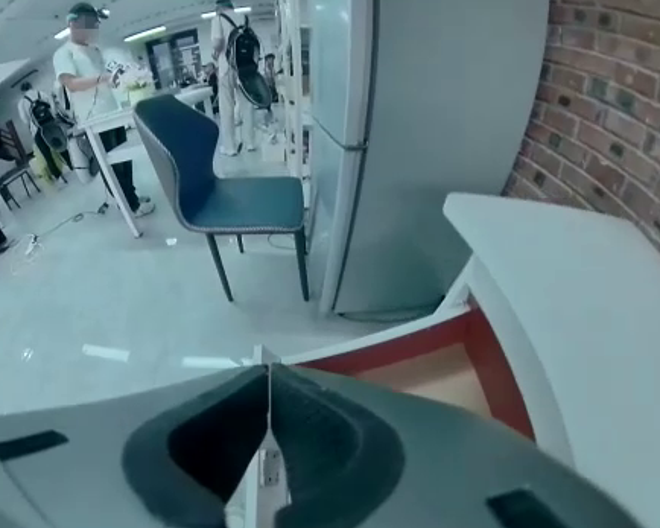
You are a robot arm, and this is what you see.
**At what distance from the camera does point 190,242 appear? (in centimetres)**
115.8

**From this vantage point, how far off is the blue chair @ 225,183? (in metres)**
0.831

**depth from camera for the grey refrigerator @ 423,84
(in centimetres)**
40.8

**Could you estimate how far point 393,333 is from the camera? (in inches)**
11.9

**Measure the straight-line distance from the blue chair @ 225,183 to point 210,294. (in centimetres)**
51.0

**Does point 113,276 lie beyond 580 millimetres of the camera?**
Yes.

